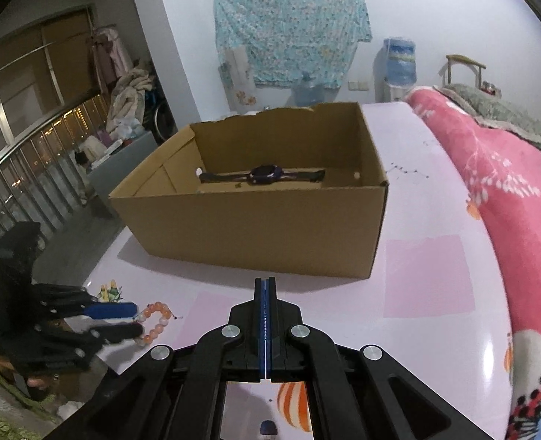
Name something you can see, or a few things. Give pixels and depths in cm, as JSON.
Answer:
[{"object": "glossy pink tabletop", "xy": [429, 276], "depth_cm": 18.3}, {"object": "open cardboard box", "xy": [262, 230], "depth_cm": 19.1}]

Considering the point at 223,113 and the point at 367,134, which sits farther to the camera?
the point at 223,113

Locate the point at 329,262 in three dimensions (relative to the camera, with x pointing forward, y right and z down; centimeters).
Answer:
(19.9, 5.4, 3.8)

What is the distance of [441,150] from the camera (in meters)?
0.327

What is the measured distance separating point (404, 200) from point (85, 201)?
2552 millimetres

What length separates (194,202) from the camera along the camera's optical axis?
0.189m

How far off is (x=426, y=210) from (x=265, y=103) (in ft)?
6.528

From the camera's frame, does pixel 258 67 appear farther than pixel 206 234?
Yes

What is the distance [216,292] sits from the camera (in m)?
0.236

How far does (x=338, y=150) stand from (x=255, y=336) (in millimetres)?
320

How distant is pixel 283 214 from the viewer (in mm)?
171

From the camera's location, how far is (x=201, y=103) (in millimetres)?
1608

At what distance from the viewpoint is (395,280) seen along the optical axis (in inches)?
7.69

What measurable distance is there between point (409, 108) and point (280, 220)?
23.34 inches

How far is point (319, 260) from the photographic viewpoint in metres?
0.200

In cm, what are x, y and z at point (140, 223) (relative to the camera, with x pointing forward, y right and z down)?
(24.6, -15.8, 0.3)

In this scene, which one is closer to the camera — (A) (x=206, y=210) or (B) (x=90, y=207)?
(A) (x=206, y=210)

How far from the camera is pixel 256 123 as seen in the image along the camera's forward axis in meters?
0.344
